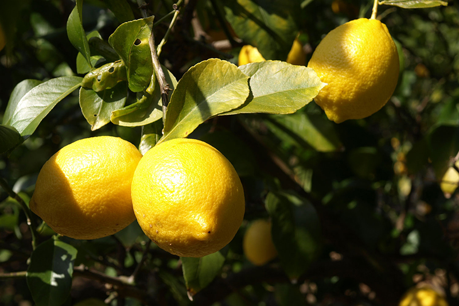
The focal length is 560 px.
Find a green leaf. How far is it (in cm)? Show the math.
Pixel: (279, 87)
Edge pixels: (224, 113), (325, 84)
Apparent size = √((325 − 224)² + (113 − 84)²) = 105 px
Actual size ≈ 6.8 cm
Depth = focal length × actual size ÷ apparent size = 560 × 6.8 ÷ 105 = 36.3 cm
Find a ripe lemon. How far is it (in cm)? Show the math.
Pixel: (187, 198)
Edge pixels: (157, 145), (218, 250)
Apparent size = √((218 − 157)² + (250 − 145)²) = 121 px
Actual size ≈ 7.1 cm
Depth = focal length × actual size ÷ apparent size = 560 × 7.1 ÷ 121 = 32.9 cm
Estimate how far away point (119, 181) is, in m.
0.35
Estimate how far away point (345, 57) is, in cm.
39.0
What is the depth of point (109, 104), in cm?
39.2
